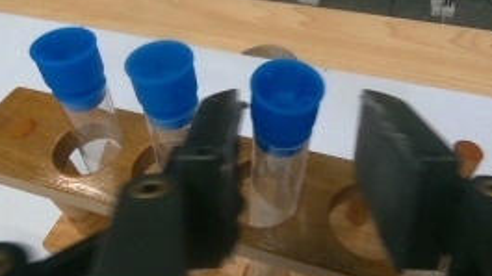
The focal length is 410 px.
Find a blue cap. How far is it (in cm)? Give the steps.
Pixel: (160, 63)
Edges: (151, 44), (185, 122)
Span in the image = sqrt((185 - 151)^2 + (122 - 44)^2) = 85 px
Actual span: about 2.2 cm
Distance = focal length * actual span / span in the image = 410 * 2.2 / 85 = 10.6 cm
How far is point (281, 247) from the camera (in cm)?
10.4
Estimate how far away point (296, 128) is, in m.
0.076
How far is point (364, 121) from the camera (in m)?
0.088
